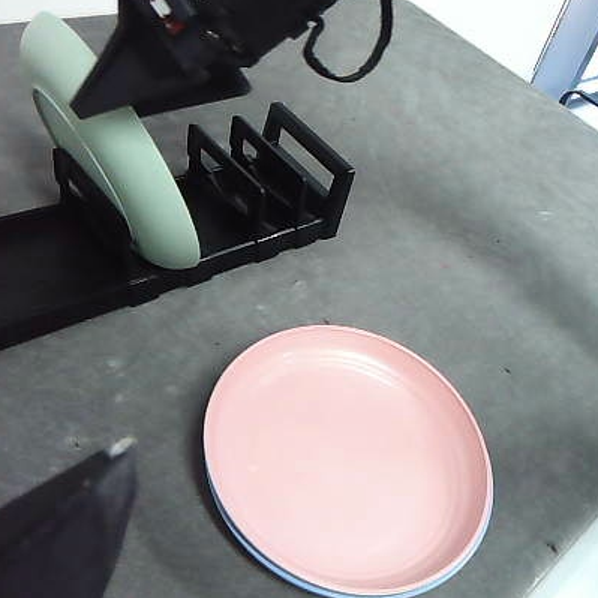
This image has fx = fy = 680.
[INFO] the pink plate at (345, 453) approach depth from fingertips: 12 inches
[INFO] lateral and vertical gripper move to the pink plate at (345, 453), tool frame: 1 inch to the left / 8 inches down
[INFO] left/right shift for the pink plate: 1 inch left
